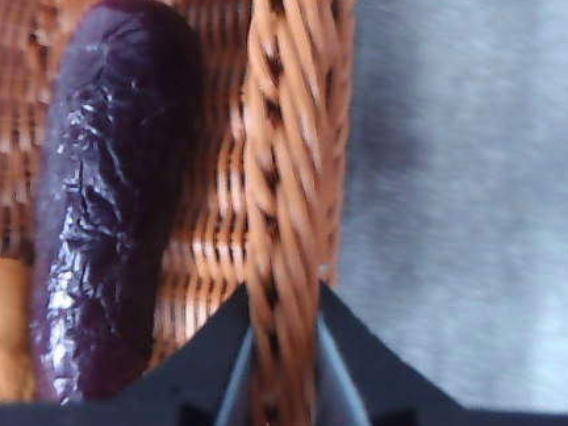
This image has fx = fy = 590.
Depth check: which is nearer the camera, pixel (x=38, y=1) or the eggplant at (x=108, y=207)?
The eggplant at (x=108, y=207).

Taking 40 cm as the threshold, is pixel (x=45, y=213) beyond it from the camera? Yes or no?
No.

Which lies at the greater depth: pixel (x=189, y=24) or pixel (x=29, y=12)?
Pixel (x=29, y=12).

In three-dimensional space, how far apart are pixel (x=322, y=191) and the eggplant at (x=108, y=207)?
7.4 cm.

